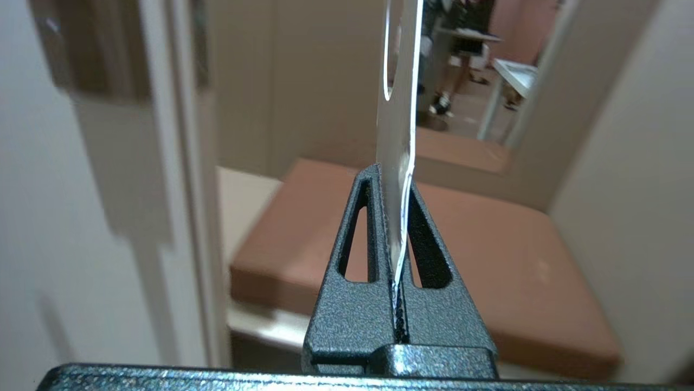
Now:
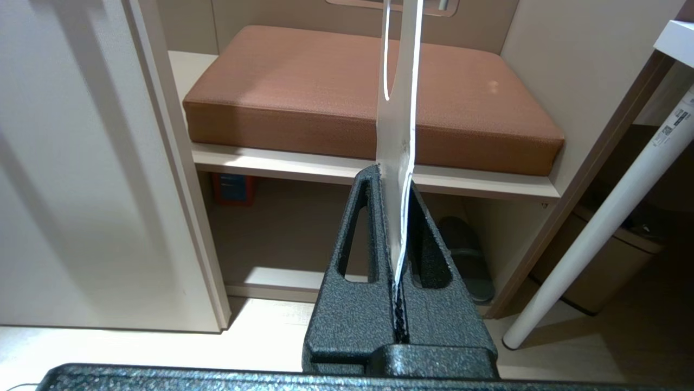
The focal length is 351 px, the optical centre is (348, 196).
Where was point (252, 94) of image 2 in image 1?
[297, 267]
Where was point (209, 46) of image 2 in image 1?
[260, 170]
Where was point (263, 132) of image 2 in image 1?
[302, 303]
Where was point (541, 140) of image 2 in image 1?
[596, 355]
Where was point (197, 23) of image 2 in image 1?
[254, 150]
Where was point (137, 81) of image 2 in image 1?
[191, 295]
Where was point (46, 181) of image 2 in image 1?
[85, 348]
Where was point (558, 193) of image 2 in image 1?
out of view
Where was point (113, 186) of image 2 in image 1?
[146, 362]
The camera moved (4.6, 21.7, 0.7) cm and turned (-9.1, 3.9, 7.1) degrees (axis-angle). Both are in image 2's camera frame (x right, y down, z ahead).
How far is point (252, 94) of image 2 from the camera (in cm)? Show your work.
In image 1: (297, 267)
Lens distortion: small
Corrected for the turn = (297, 267) rotated by (9.1, -3.9, -7.1) degrees = (279, 218)
Shift in y = 218 − 94 = 124 px
Pixels from centre = 218 − 196 = 22 px
Depth = (focal length × move down − pixels from centre × move ahead) / shift = (351 × 21.7 − 22 × 0.7) / 124 = (7616.7 − 15.4) / 124 = 7601.3 / 124 = 61.3 cm
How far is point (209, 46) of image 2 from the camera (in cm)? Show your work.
In image 1: (260, 170)
Lens distortion: small
Corrected for the turn = (260, 170) rotated by (9.1, -3.9, -7.1) degrees = (226, 125)
Shift in y = 125 − 46 = 79 px
Pixels from centre = 125 − 196 = -71 px
Depth = (focal length × move down − pixels from centre × move ahead) / shift = (351 × 21.7 − (-71) × 0.7) / 79 = (7616.7 − (-49.7)) / 79 = 7666.4 / 79 = 97.0 cm
